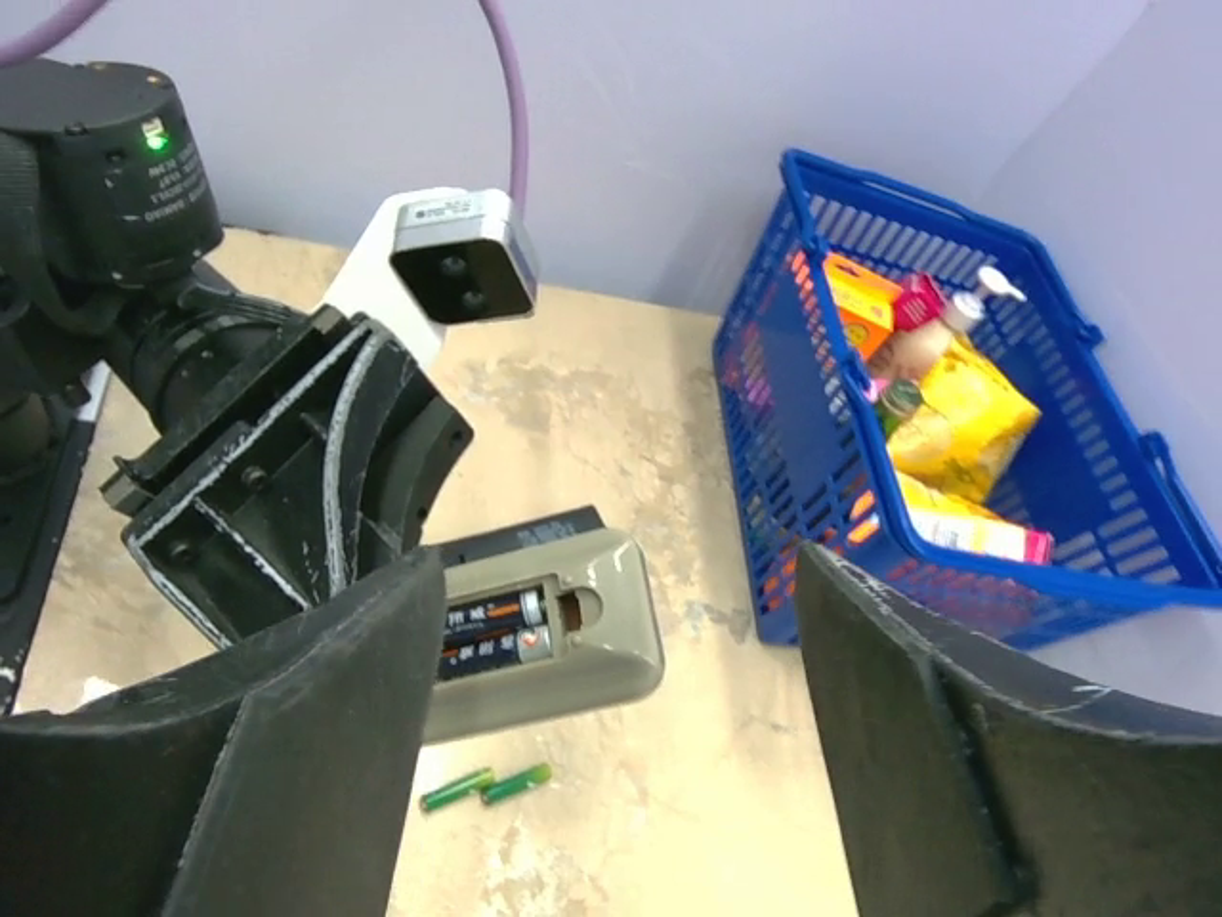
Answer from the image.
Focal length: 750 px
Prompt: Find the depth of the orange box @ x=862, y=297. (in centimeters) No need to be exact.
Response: 66

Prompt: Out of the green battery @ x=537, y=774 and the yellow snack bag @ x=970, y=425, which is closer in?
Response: green battery

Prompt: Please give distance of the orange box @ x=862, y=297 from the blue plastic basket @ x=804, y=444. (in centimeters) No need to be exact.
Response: 19

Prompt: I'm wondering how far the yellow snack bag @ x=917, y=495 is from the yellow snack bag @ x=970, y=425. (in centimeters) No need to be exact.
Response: 10

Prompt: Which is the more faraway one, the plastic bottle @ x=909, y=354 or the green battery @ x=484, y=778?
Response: plastic bottle

